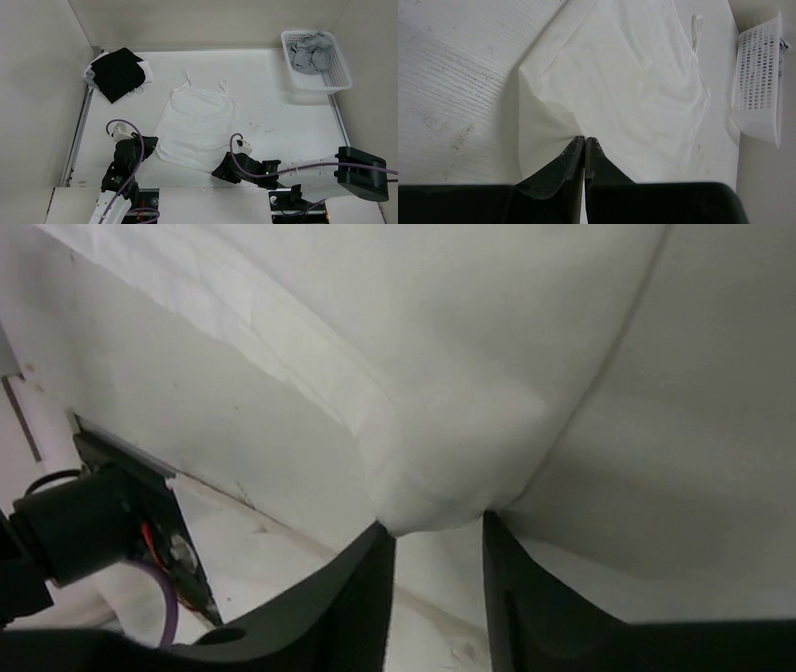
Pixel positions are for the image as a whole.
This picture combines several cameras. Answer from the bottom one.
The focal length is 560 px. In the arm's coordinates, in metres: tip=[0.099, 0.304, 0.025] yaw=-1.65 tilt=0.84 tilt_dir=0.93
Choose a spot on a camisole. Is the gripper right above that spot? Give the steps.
Camisole: at (469, 322)
Where the gripper would land: (444, 521)
Offset right in the picture ~ 0.003 m
Offset up in the picture ~ 0.052 m
Picture right, in the arm's axes = (cos(yaw), sin(yaw)) = (cos(-1.65), sin(-1.65)) = (-0.079, -0.997)
Picture up, in the arm's axes = (-sin(yaw), cos(yaw)) = (0.997, -0.079)
Move = offset right * picture right + offset up * picture up = 0.003 * (-0.079, -0.997) + 0.052 * (0.997, -0.079) = (0.052, -0.007) m
Target = tip + move = (0.099, 0.304) + (0.052, -0.007) = (0.151, 0.297) m
Distance to move = sqrt(0.052**2 + (-0.007)**2) = 0.052 m
Lined up (within 0.02 m)? 0.052 >= 0.02, so no
